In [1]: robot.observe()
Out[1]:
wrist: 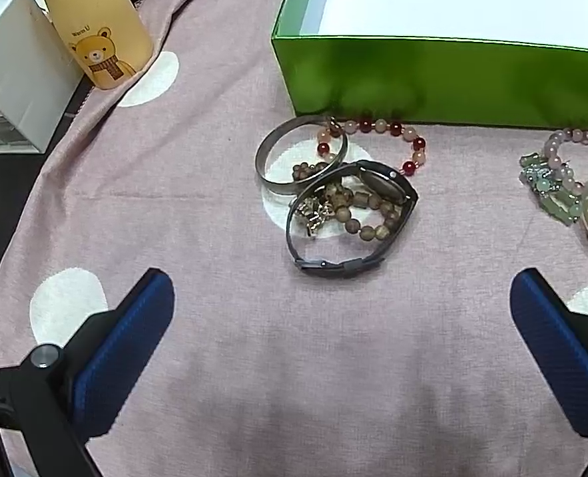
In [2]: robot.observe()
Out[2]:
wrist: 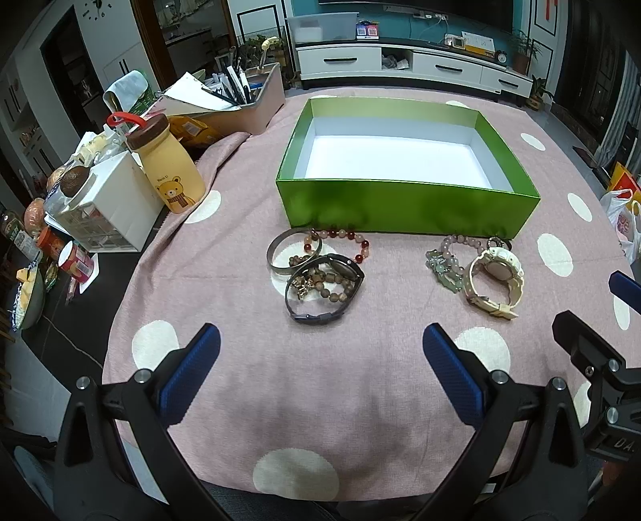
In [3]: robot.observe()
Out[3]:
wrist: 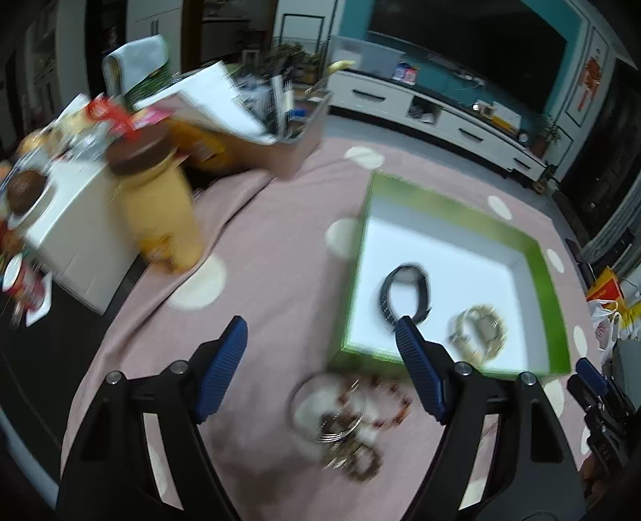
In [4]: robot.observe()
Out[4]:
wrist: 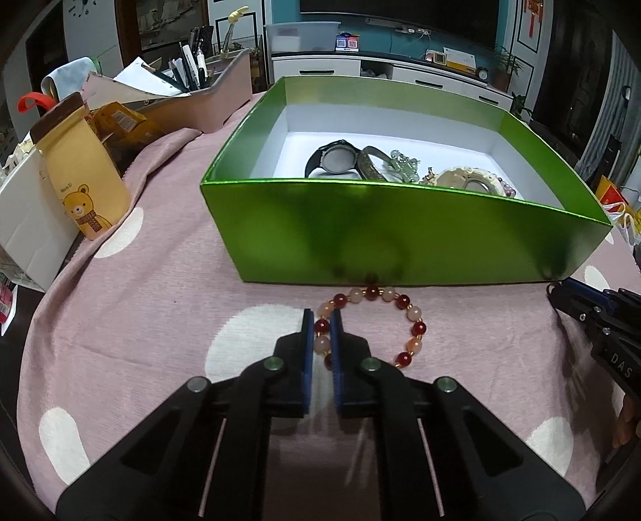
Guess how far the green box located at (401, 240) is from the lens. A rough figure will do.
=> In camera coordinates, the green box located at (401, 240) has a depth of 11 cm.
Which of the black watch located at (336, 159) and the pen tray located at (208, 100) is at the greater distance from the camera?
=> Of the two, the black watch located at (336, 159) and the pen tray located at (208, 100), the farther is the pen tray.
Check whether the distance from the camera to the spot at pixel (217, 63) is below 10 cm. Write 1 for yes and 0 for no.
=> 0
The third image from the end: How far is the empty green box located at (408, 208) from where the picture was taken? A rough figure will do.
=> From the lens, the empty green box located at (408, 208) is about 23 cm away.
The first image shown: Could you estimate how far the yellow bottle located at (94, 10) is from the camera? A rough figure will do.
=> The camera sees the yellow bottle located at (94, 10) at a depth of 26 cm.
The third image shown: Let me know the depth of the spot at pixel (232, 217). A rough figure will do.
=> From where the picture was taken, the spot at pixel (232, 217) is about 28 cm away.
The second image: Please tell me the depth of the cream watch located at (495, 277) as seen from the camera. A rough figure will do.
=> From the lens, the cream watch located at (495, 277) is about 22 cm away.
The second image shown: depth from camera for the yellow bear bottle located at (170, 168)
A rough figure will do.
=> The yellow bear bottle located at (170, 168) has a depth from the camera of 27 cm.
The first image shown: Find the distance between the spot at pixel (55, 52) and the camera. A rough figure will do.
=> The z-distance from the camera to the spot at pixel (55, 52) is 30 cm.
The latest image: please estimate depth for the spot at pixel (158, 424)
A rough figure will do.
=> The camera depth at the spot at pixel (158, 424) is 5 cm.
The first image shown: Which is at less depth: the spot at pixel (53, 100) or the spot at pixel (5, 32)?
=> Of the two, the spot at pixel (53, 100) and the spot at pixel (5, 32), the one nearest the camera is the spot at pixel (5, 32).
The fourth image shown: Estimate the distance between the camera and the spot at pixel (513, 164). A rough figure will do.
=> The spot at pixel (513, 164) sits 21 cm from the camera.
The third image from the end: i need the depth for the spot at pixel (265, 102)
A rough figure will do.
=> Measured from the camera, the spot at pixel (265, 102) is 40 cm away.
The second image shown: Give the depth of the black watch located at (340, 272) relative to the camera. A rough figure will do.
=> The camera is separated from the black watch located at (340, 272) by 23 cm.
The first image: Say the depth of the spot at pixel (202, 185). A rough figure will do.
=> Seen from the camera, the spot at pixel (202, 185) lies at a depth of 26 cm.
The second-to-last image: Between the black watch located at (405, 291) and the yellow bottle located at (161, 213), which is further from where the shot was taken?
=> Between the yellow bottle located at (161, 213) and the black watch located at (405, 291), the object deeper in the scene is the black watch.
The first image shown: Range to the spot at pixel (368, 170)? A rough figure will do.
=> From the look of it, the spot at pixel (368, 170) is 21 cm from the camera.
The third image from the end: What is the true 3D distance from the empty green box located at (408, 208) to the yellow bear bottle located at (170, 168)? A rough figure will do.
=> Taking depth into account, the empty green box located at (408, 208) and the yellow bear bottle located at (170, 168) are 30 cm apart.
